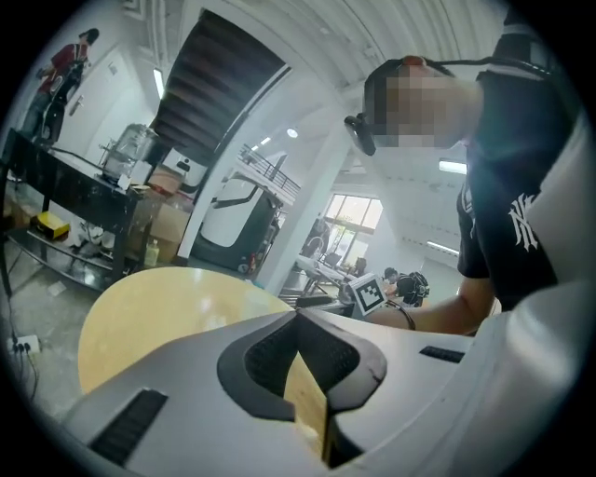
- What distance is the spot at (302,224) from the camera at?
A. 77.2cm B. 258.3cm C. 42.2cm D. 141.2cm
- D. 141.2cm
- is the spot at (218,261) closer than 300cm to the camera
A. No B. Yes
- B. Yes
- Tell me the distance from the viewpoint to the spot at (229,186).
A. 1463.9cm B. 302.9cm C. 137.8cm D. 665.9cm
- C. 137.8cm
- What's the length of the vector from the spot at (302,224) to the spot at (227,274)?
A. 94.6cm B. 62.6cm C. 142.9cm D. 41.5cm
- A. 94.6cm
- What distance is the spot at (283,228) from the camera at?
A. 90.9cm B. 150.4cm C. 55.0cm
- B. 150.4cm
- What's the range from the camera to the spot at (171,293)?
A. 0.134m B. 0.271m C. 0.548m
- B. 0.271m
